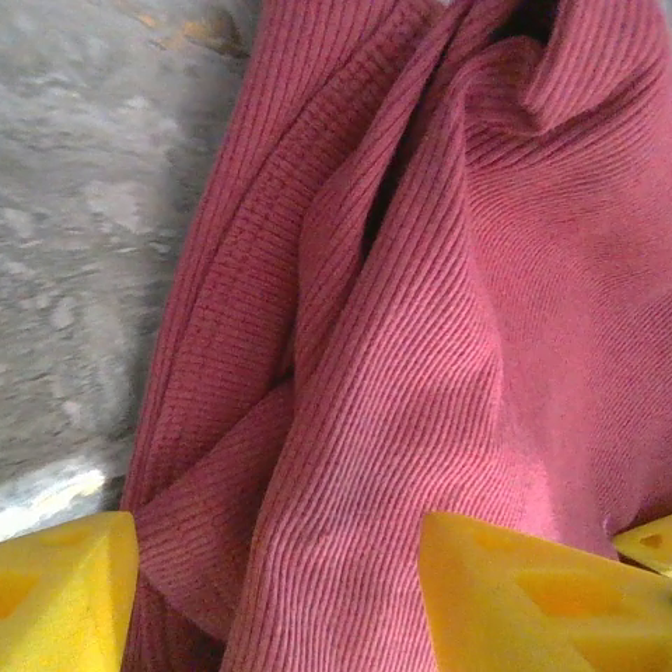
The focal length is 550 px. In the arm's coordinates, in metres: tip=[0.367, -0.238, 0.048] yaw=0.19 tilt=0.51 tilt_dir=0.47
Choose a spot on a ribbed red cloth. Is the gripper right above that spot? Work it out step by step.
Ribbed red cloth: pixel (441, 297)
Spot straight below the gripper: (262, 525)
Error right in the picture ≈ 0.034 m
Error up in the picture ≈ 0.038 m
Picture right, in the arm's axes = (cos(yaw), sin(yaw)) = (cos(0.19), sin(0.19)) = (0.982, 0.189)
Picture up, in the arm's axes = (-sin(yaw), cos(yaw)) = (-0.189, 0.982)
Move = error right * picture right + error up * picture up = 0.034 * (0.982, 0.189) + 0.038 * (-0.189, 0.982) = (0.026, 0.044) m
New position = tip + move = (0.367, -0.238) + (0.026, 0.044) = (0.393, -0.194) m
Length of the move = sqrt(0.026^2 + 0.044^2) = 0.051 m
Lined up (within 0.02 m)? 0.051 >= 0.02, so no
